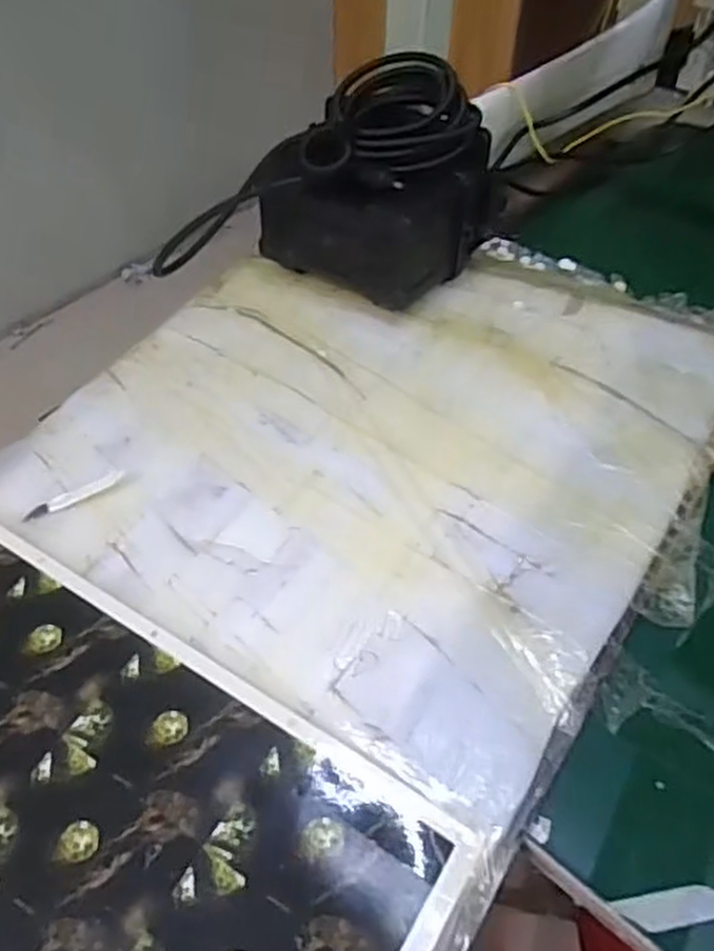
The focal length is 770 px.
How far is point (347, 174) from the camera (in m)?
0.589
